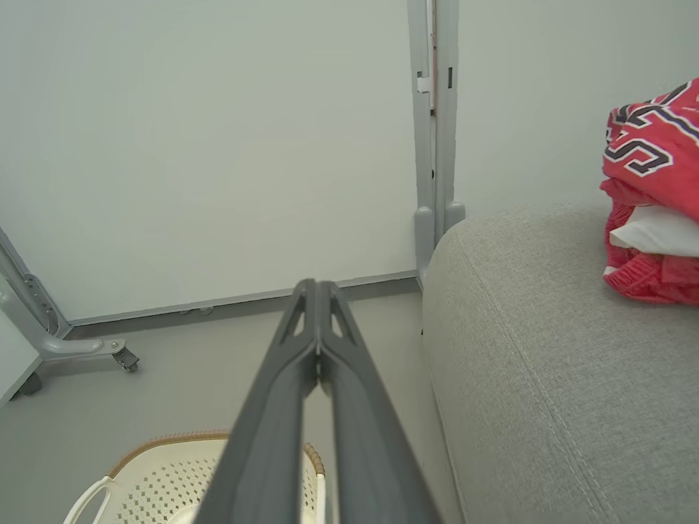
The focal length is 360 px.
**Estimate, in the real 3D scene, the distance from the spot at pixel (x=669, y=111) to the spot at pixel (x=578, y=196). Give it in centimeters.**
21.1

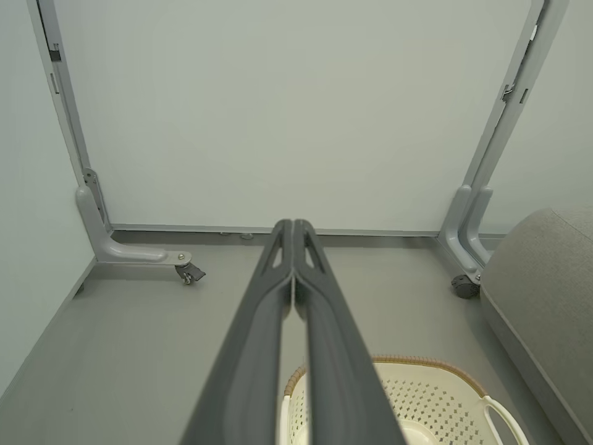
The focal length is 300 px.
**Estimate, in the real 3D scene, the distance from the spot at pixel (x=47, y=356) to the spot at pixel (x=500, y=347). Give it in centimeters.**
95.1

